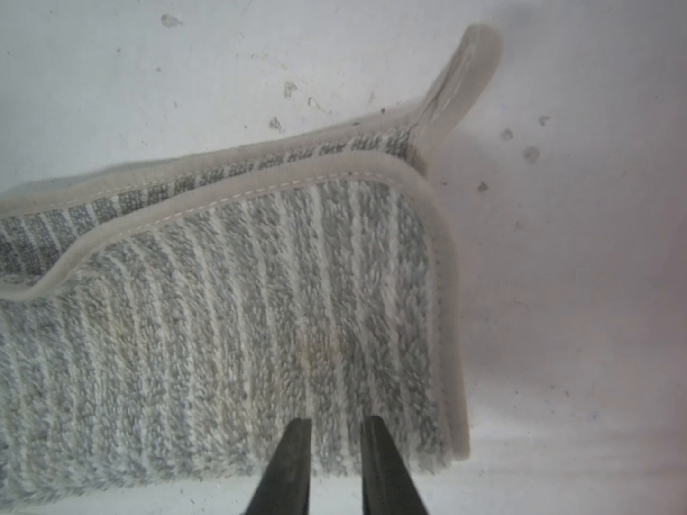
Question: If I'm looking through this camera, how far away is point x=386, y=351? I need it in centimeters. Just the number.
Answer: 12.1

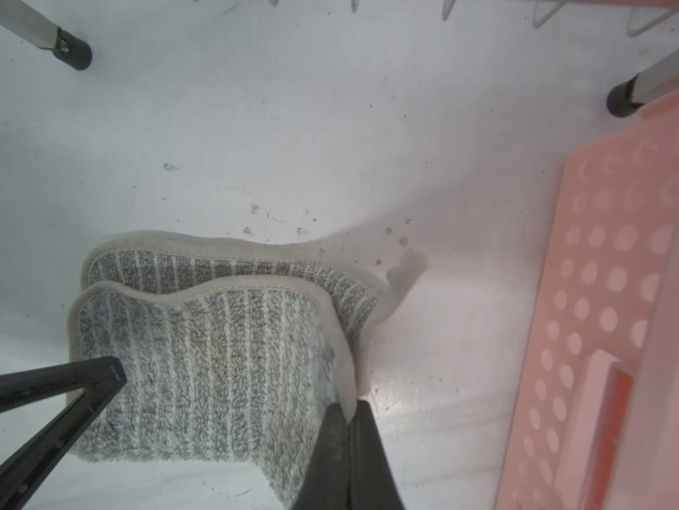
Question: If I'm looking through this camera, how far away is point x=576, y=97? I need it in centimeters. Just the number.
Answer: 14.5

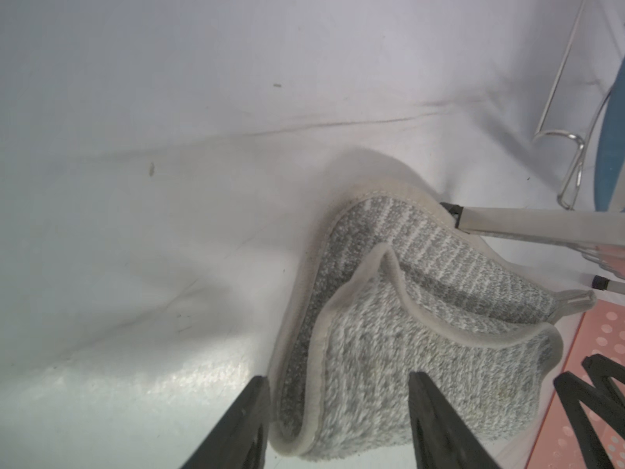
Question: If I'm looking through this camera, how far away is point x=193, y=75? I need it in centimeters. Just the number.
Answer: 8.6

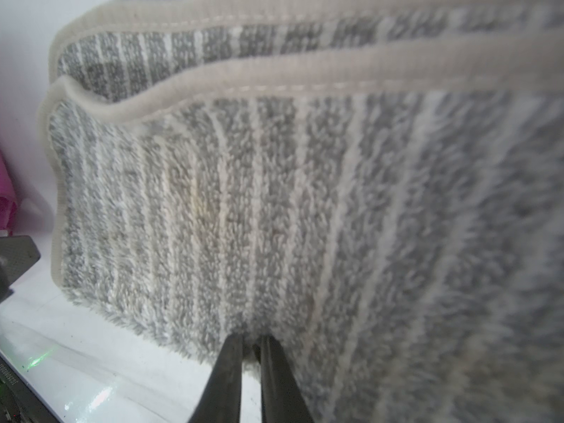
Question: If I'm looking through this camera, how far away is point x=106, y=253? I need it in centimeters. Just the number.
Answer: 10.6

